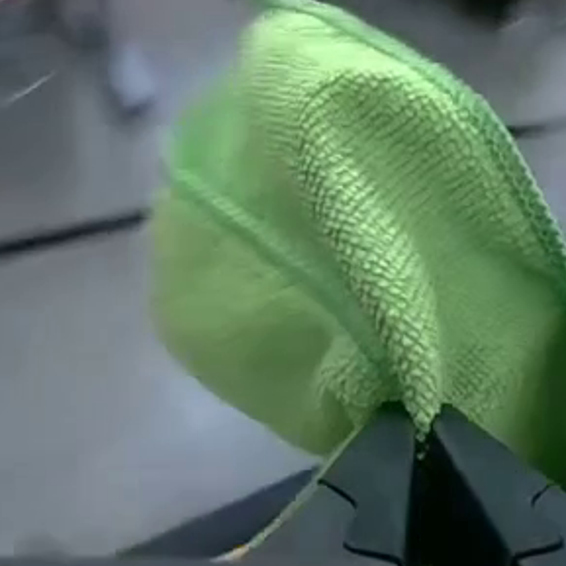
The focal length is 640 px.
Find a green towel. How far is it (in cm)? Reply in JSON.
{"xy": [369, 283], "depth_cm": 10.4}
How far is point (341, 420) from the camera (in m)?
0.121
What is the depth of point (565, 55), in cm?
316.4
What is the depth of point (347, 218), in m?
0.106
